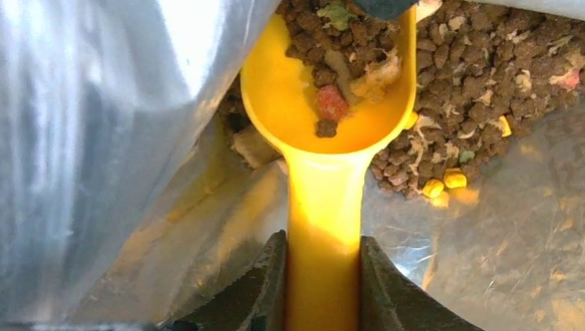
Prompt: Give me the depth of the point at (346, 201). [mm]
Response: 121

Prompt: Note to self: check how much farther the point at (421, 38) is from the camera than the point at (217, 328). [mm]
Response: 88

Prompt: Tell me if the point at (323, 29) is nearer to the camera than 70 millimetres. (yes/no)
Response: No.

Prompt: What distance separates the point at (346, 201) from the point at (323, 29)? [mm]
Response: 56

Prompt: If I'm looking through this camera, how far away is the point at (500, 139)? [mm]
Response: 168

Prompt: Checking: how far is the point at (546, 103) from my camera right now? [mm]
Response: 159

